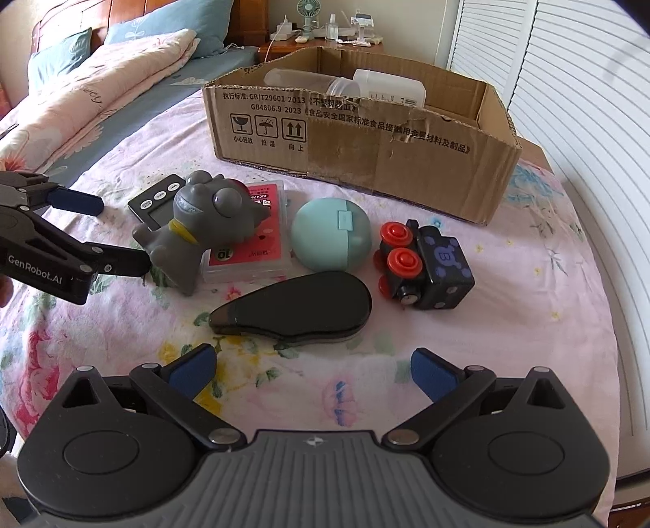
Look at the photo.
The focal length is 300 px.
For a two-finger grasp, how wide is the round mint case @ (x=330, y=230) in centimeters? About 4.8cm.
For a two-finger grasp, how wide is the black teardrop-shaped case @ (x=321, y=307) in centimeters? About 3.6cm.
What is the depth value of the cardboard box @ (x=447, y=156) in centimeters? Looks like 18.0cm.
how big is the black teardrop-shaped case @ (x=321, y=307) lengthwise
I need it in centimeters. Somewhere around 8.7cm.
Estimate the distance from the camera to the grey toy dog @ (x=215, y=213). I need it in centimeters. About 16.0cm from the camera.
